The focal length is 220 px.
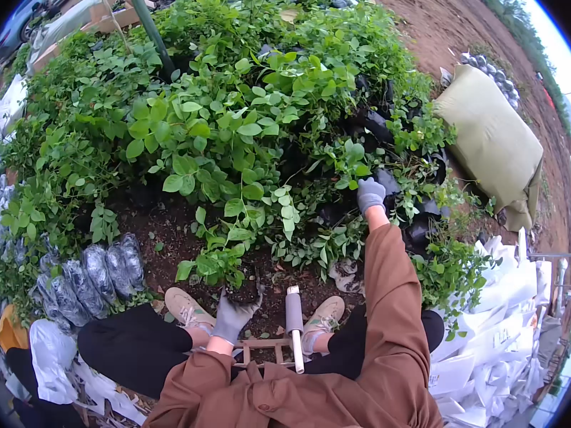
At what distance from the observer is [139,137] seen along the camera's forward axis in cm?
27.4

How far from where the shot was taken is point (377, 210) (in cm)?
51.9

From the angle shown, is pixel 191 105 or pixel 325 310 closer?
pixel 191 105

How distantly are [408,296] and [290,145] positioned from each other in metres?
0.559

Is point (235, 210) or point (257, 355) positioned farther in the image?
point (257, 355)

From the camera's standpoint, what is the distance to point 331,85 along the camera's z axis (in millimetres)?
412

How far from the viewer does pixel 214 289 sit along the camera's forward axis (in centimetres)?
64.7

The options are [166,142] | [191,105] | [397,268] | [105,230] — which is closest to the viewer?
[191,105]

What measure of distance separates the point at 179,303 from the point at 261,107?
0.607 meters

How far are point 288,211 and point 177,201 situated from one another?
1.467 feet

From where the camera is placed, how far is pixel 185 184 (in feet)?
1.339

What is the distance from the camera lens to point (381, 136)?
68.5 cm

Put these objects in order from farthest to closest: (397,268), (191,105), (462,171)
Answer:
1. (462,171)
2. (397,268)
3. (191,105)

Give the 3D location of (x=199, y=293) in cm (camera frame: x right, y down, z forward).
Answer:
(-27.9, 25.6, 64.0)

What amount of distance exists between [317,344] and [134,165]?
2.627ft

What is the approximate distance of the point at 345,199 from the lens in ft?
2.201

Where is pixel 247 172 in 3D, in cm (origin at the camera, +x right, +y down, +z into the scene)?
(-7.9, -8.7, 45.4)

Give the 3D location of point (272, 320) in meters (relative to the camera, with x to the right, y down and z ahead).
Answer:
(-0.044, 0.356, 0.677)

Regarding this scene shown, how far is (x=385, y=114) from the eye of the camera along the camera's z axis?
2.305ft

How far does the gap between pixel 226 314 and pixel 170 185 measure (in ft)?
0.998

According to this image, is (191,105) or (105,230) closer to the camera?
(191,105)

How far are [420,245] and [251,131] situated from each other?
65.0cm

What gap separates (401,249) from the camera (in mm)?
386
